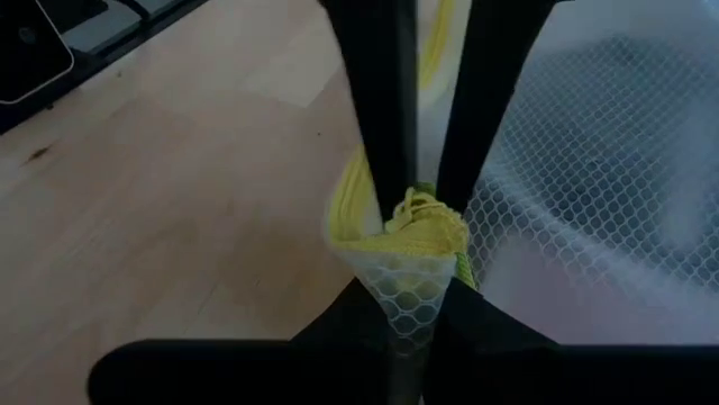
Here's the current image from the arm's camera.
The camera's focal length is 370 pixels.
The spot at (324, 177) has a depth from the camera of 17.3 centimeters.
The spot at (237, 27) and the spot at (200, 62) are 4.7 centimeters apart.
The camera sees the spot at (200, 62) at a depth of 21.9 centimeters.
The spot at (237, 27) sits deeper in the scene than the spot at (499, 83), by 17.7 centimeters.
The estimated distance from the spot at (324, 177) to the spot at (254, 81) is 8.4 centimeters.
